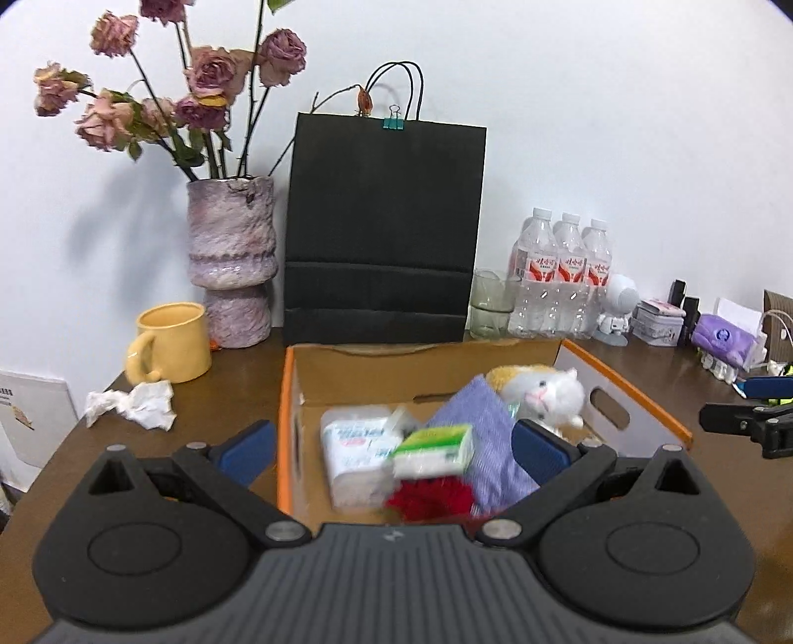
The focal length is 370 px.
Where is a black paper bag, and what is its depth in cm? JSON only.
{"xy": [384, 206], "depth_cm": 46.5}
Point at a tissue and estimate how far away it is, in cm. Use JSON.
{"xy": [147, 405], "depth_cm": 32.8}
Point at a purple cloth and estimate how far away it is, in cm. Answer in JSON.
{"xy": [499, 481], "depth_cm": 23.7}
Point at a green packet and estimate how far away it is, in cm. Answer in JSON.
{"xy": [433, 453], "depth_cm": 22.7}
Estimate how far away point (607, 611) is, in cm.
3.5
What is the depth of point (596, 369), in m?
0.377
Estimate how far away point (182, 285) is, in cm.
56.8
